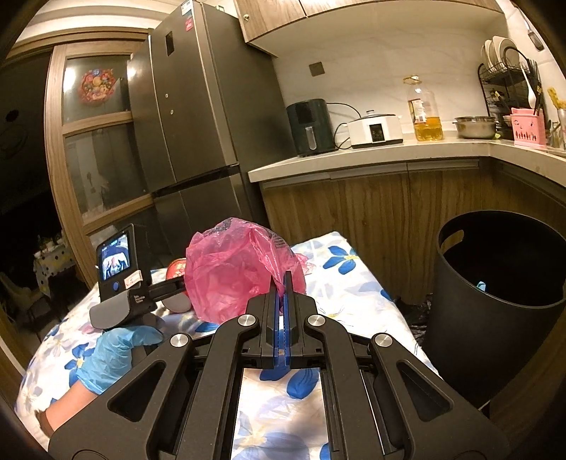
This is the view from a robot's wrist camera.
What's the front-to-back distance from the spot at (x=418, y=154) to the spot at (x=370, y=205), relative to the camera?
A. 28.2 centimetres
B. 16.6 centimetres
B. 16.6 centimetres

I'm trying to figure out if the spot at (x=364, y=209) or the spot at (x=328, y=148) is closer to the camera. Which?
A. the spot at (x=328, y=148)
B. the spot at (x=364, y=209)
B. the spot at (x=364, y=209)

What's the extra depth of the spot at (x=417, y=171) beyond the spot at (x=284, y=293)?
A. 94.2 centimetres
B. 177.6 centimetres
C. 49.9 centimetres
C. 49.9 centimetres

